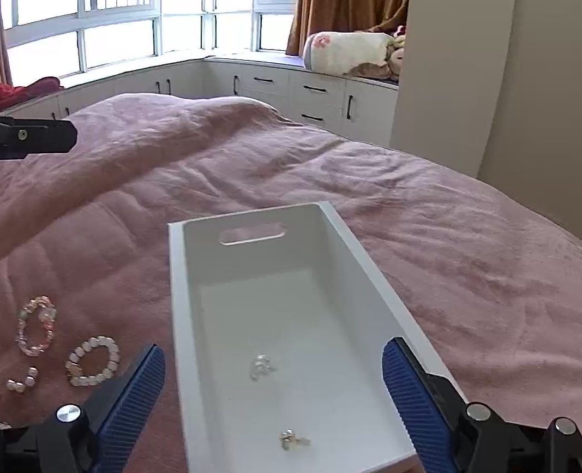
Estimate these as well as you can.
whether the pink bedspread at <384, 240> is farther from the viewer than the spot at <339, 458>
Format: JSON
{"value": true}
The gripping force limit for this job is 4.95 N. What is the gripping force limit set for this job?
4.95 N
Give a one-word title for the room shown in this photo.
Bedroom
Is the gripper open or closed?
It is open.
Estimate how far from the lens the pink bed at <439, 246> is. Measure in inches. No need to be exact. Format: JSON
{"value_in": 19}
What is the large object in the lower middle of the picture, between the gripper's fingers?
It is a white box with an open top and a handle slot.
